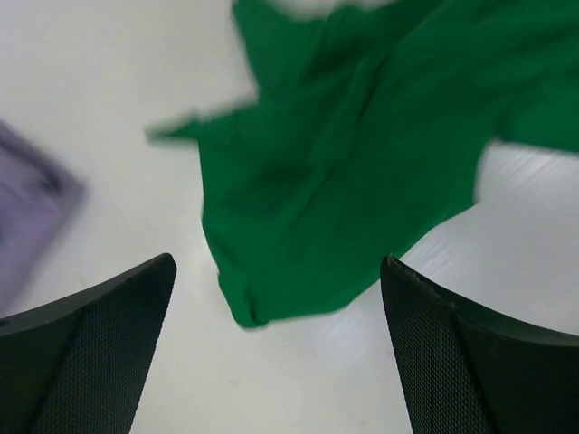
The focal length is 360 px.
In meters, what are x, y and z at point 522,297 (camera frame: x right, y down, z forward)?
(0.195, 0.065, 0.295)

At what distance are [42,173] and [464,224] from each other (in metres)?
0.34

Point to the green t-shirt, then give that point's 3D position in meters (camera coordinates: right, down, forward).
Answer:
(362, 154), at (0.056, -0.051, 0.273)

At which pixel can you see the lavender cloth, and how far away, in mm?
[27, 226], 287 mm

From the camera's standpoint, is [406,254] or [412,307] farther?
[406,254]

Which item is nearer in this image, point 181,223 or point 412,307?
point 412,307

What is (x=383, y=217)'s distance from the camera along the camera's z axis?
27.9cm

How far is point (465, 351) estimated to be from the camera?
76 millimetres

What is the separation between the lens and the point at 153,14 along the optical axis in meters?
0.27

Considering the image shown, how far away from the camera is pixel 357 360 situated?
0.32 m

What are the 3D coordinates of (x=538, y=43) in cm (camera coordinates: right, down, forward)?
(17.2, -12.2, 24.3)

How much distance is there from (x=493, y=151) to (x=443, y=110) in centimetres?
5.2

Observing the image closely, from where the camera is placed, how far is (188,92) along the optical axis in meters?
0.28

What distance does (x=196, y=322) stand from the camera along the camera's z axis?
12.78 inches

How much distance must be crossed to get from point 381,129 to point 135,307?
0.22 m

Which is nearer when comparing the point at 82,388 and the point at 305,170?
the point at 82,388

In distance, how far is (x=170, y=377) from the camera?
0.34m

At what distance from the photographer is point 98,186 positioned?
0.30m

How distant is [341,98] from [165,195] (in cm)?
16.3
